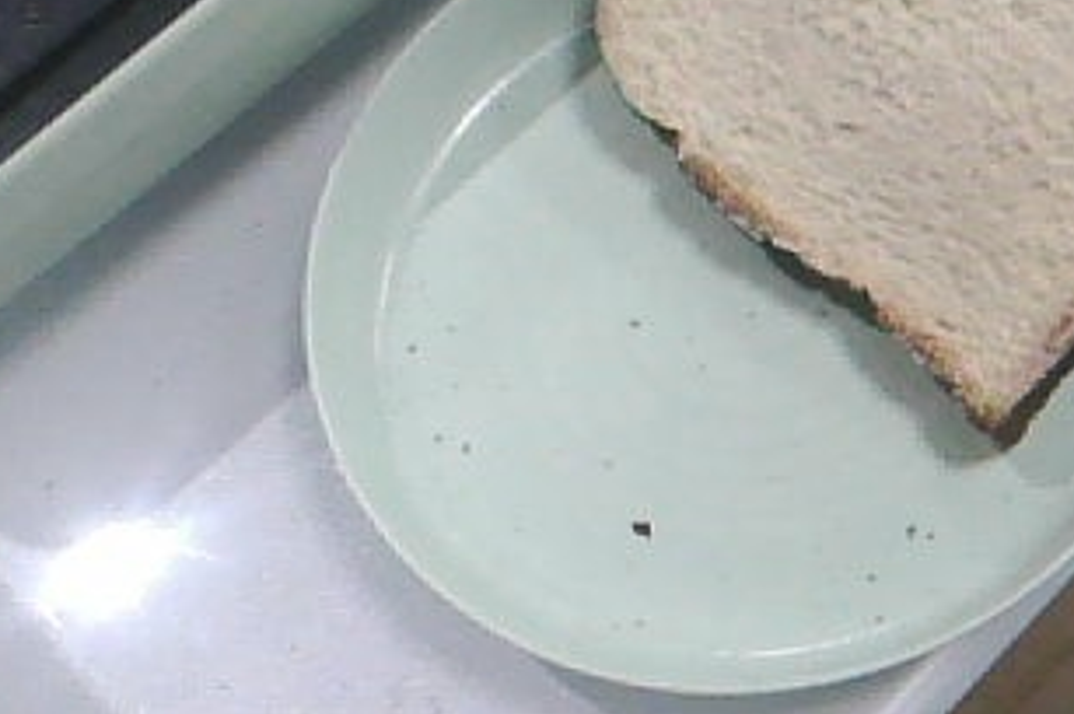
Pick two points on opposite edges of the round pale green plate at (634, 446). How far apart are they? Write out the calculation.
Real size ≈ 17.7 cm
Edges: (335, 166), (1070, 551)
Size in pixels = √((1070 − 335)² + (551 − 166)²) = 830 px
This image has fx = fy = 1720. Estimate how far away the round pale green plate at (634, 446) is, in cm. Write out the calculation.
Distance = focal length × real size / size in pixels = 1720 × 17.7 / 830 = 36.7 cm
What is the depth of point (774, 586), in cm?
34.7
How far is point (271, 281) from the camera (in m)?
0.39
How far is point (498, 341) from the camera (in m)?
0.37
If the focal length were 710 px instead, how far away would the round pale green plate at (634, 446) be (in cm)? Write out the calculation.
Distance = focal length × real size / size in pixels = 710 × 17.7 / 830 = 15.1 cm
